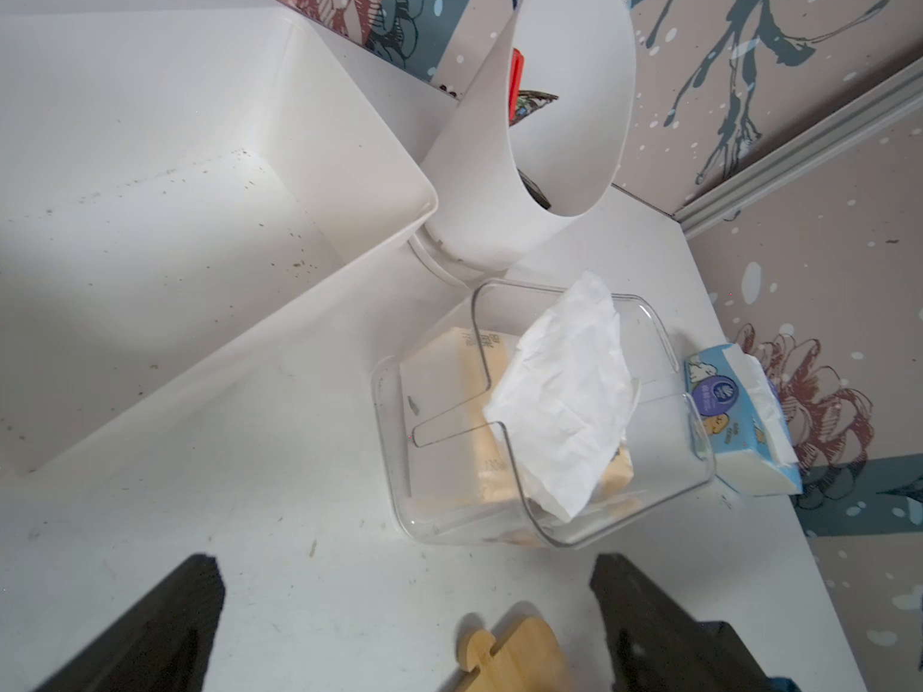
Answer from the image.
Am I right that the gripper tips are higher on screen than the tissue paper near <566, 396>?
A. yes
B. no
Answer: B
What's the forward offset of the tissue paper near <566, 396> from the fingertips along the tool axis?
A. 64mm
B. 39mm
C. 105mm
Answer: C
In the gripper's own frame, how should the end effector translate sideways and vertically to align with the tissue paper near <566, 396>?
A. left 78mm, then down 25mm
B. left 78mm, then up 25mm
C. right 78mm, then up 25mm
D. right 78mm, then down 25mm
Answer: D
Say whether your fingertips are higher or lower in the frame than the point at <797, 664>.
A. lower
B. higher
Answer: B
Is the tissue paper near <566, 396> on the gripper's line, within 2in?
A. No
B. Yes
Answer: A
